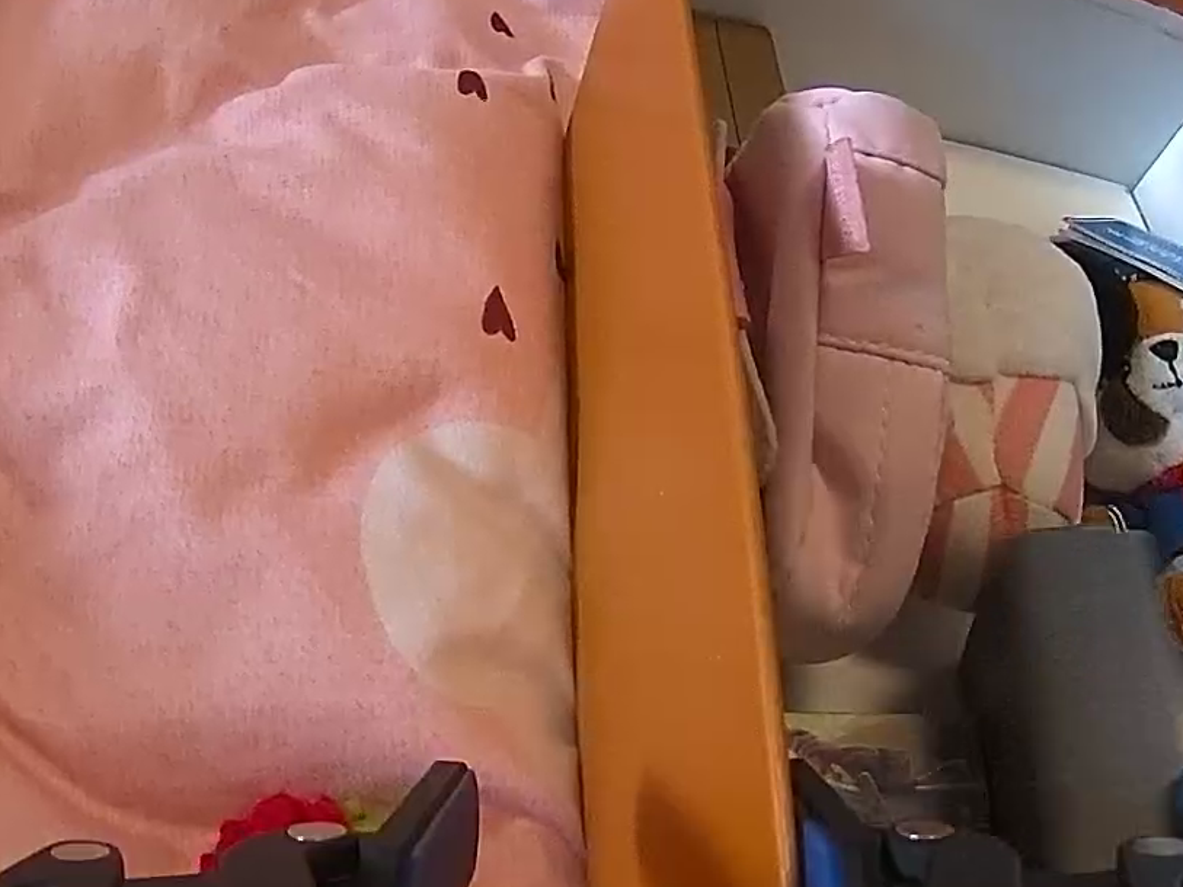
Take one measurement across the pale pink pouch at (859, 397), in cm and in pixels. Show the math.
Real span ≈ 11.3 cm
Edge pixels: (827, 88), (884, 625)
Span in pixels = sqrt((884 - 827)^2 + (625 - 88)^2) = 540 px
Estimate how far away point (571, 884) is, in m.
0.224
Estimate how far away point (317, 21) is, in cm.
30.9
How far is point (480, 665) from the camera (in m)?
0.236
